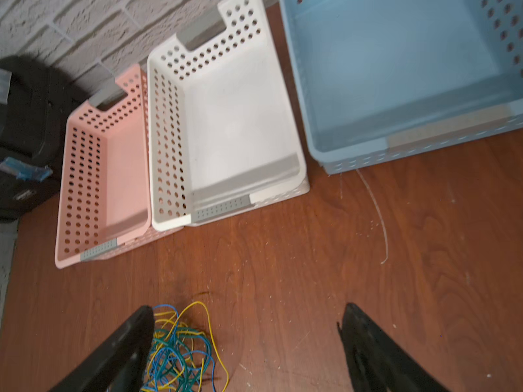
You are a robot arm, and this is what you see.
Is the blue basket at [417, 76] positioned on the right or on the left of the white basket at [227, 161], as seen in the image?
right
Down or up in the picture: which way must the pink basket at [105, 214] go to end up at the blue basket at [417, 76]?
up
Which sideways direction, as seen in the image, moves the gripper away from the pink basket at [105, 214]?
right
